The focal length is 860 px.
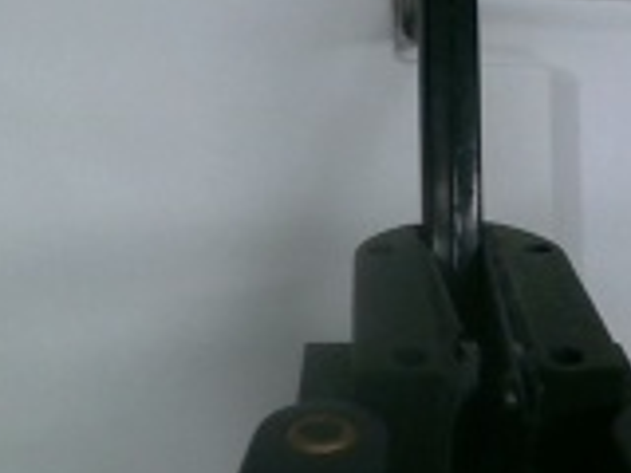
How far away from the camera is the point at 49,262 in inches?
7.25

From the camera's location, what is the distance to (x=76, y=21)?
0.186m

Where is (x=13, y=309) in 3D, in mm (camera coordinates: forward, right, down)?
(184, -63, 15)

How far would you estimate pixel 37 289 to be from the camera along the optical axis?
0.604 feet

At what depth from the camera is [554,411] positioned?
7.7 centimetres

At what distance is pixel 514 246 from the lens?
0.362ft

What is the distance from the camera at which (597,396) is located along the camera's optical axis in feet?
0.254

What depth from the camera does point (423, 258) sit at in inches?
4.27

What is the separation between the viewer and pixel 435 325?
8.7 centimetres

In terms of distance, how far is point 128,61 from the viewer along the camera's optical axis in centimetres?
18.6
